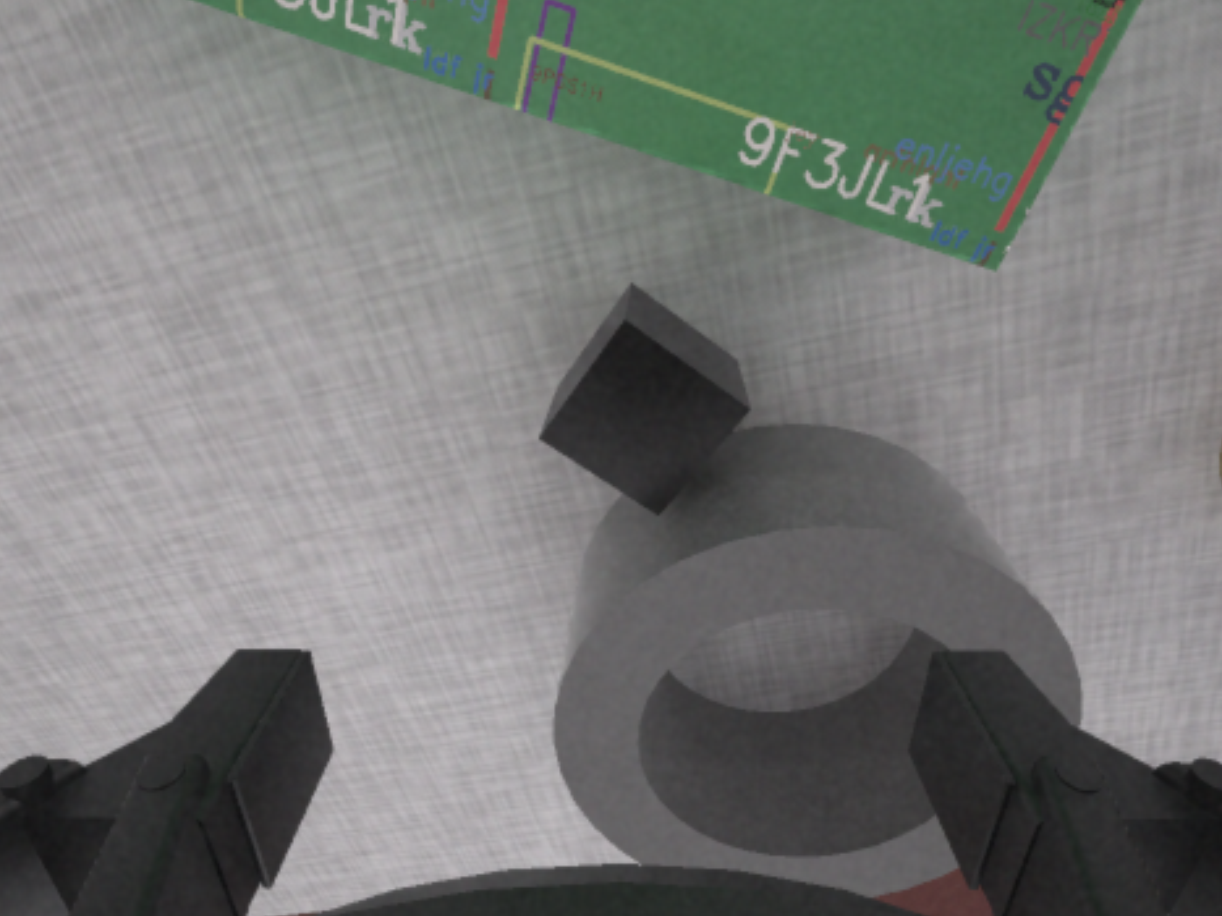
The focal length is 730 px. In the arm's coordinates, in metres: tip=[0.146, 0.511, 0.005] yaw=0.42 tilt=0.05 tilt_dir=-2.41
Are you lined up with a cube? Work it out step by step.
Cube: pixel (645, 401)
Spot straight below the gripper: (639, 450)
Offset right in the image ≈ 0.002 m
Offset up in the image ≈ 0.025 m
Image right, in the arm's axes = (cos(yaw), sin(yaw)) = (cos(0.42), sin(0.42)) = (0.913, 0.408)
Image up, in the arm's axes = (-sin(yaw), cos(yaw)) = (-0.408, 0.913)
Move = offset right * image right + offset up * image up = 0.002 * (0.913, 0.408) + 0.025 * (-0.408, 0.913) = (-0.008, 0.024) m
Target = tip + move = (0.146, 0.511) + (-0.008, 0.024) = (0.138, 0.535) m
Distance to move = sqrt((-0.008)^2 + 0.024^2) = 0.025 m
Lined up (within 0.02 m)? 0.025 >= 0.02, so no
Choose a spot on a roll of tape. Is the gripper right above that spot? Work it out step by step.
Roll of tape: pixel (760, 558)
Spot straight below the gripper: (639, 450)
Offset right in the image ≈ 0.025 m
Offset up in the image ≈ 0.001 m
Image right, in the arm's axes = (cos(yaw), sin(yaw)) = (cos(0.42), sin(0.42)) = (0.913, 0.408)
Image up, in the arm's axes = (-sin(yaw), cos(yaw)) = (-0.408, 0.913)
Move = offset right * image right + offset up * image up = 0.025 * (0.913, 0.408) + 0.001 * (-0.408, 0.913) = (0.022, 0.011) m
Target = tip + move = (0.146, 0.511) + (0.022, 0.011) = (0.168, 0.522) m
Distance to move = sqrt(0.022^2 + 0.011^2) = 0.025 m
Lined up (within 0.02 m)? 0.025 >= 0.02, so no
